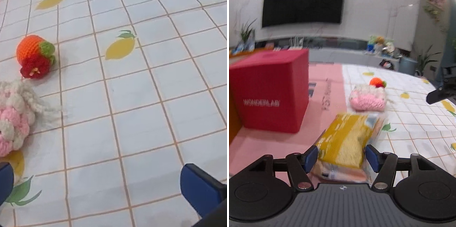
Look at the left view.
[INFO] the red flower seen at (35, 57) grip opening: 32 mm.
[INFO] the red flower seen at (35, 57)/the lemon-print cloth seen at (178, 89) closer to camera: The lemon-print cloth.
